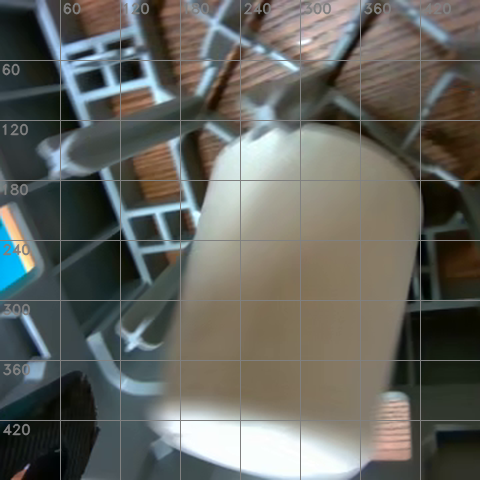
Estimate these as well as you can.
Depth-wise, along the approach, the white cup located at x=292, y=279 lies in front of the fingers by 2.3 cm.
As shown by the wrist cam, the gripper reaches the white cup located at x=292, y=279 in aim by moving up.
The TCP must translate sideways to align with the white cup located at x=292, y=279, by 0.2 cm to the left.
